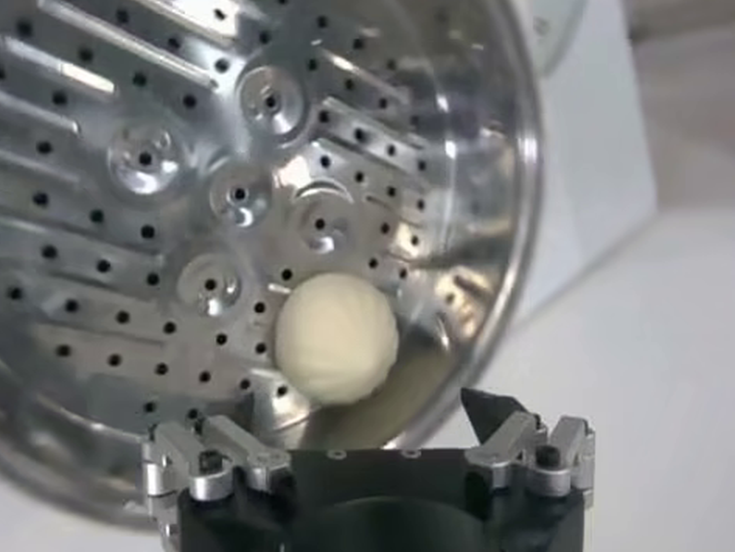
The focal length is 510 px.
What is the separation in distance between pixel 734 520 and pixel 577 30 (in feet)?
1.570

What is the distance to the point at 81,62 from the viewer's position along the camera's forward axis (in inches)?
8.81

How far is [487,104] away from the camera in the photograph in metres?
0.292

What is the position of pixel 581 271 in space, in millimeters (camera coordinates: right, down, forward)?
(263, -5, 647)

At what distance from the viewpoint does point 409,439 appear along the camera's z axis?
275 mm

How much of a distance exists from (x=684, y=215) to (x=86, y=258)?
27.85 inches

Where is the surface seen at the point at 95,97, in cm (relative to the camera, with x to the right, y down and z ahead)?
(-12.6, -8.2, 22.9)

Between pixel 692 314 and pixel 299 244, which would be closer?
pixel 299 244

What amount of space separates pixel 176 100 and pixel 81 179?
5.9 centimetres

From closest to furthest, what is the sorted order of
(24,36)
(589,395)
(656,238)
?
1. (24,36)
2. (589,395)
3. (656,238)

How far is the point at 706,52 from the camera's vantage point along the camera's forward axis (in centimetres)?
115.6

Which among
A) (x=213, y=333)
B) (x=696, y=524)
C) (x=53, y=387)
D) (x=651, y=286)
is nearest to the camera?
(x=53, y=387)

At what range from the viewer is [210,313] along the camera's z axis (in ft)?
0.904

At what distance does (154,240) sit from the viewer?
0.833 ft

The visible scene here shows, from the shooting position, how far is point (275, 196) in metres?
0.280

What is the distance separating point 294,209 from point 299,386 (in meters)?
0.098

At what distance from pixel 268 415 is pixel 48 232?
15.6 cm

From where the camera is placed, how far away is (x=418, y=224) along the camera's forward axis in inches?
12.81

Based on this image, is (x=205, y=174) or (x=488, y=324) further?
(x=488, y=324)

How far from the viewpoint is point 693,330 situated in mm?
518

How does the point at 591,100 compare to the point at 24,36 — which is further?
the point at 591,100

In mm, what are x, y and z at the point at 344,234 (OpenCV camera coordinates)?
(-14, -25, 303)

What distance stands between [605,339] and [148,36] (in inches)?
19.93
